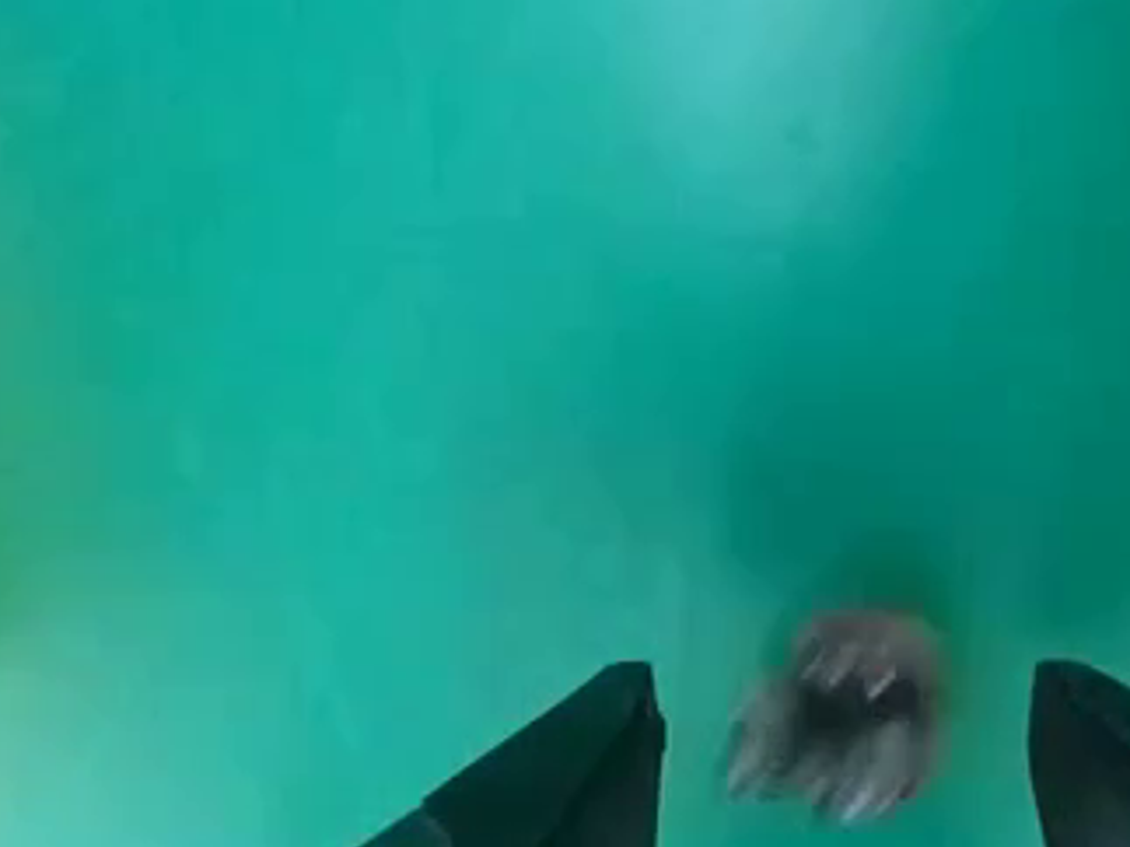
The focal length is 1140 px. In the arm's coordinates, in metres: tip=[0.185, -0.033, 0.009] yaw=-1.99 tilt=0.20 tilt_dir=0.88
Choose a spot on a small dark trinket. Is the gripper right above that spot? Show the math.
Small dark trinket: pixel (837, 715)
Where the gripper would land: (845, 713)
Error right in the picture ~ 0.000 m
Error up in the picture ~ 0.000 m
Picture right, in the arm's axes = (cos(yaw), sin(yaw)) = (cos(-1.99), sin(-1.99)) = (-0.407, -0.913)
Picture up, in the arm's axes = (-sin(yaw), cos(yaw)) = (0.913, -0.407)
Move = error right * picture right + error up * picture up = 0.000 * (-0.407, -0.913) + 0.000 * (0.913, -0.407) = (0.000, 0.000) m
Target = tip + move = (0.185, -0.033) + (0.000, 0.000) = (0.185, -0.033) m
Length of the move = sqrt(0.000**2 + 0.000**2) = 0.000 m
Lined up (within 0.02 m)? 0.000 < 0.02, so yes
